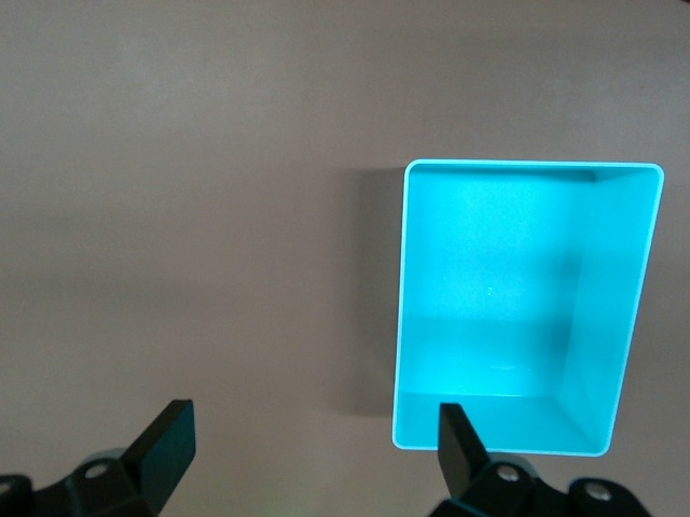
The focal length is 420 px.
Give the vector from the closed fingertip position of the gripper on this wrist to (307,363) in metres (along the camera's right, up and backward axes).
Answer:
(-0.043, -0.080, -0.399)

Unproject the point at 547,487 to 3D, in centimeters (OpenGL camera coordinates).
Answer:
(5.1, -5.8, -10.5)

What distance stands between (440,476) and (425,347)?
20.8 cm

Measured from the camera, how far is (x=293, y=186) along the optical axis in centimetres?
50.7

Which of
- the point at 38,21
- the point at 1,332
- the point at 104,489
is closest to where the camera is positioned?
the point at 104,489

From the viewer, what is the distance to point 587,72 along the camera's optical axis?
1.515ft

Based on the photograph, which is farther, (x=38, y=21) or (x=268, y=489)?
(x=268, y=489)

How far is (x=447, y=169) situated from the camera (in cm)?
48.4

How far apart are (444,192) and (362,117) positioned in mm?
130

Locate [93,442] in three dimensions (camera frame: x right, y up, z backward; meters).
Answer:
(-0.376, -0.269, -0.611)

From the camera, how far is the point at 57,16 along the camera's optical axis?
47.4cm

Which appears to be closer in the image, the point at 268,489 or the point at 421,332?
the point at 421,332

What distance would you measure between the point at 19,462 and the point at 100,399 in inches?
7.08

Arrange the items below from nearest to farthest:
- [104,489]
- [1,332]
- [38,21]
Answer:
[104,489] < [38,21] < [1,332]

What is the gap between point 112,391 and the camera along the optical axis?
58.8 centimetres

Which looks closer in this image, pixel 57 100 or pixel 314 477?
pixel 57 100

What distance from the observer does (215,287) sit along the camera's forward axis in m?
0.54

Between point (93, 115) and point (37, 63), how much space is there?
8.3cm

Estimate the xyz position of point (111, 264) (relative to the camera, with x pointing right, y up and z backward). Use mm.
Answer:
(-309, -6, -542)

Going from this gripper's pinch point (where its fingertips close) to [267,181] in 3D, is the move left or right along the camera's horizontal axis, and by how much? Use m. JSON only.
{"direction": "left", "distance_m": 0.086}

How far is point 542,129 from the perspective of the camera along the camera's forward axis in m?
0.48

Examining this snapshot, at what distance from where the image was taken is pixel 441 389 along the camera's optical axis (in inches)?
21.75

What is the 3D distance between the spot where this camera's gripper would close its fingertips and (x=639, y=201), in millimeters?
382

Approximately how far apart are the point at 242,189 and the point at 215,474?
42.3 centimetres

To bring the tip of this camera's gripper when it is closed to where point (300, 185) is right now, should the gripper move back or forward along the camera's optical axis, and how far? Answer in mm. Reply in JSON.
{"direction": "forward", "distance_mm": 343}

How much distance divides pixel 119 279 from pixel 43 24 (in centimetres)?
30.9

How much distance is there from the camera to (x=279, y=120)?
1.606 feet
